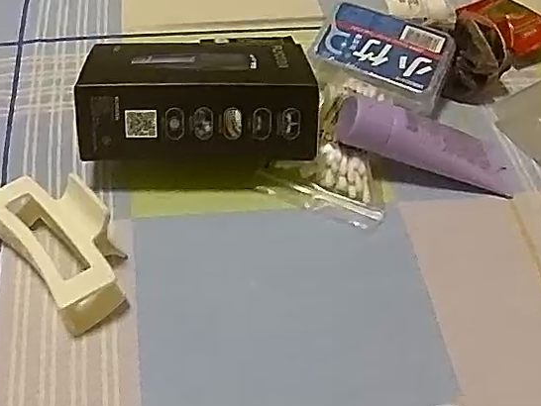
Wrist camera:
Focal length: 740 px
What size is the black box along its longest edge? In cm, please. No need to be exact. Tell me briefly.
13 cm or so.
What's the z-distance of the purple tube from the camera? In cm, please. No need to be exact. Tell me briefly.
Looks like 39 cm.
What's the camera's distance to the black box? In cm, please. No need to be exact. Tell me briefly.
Estimated at 37 cm.
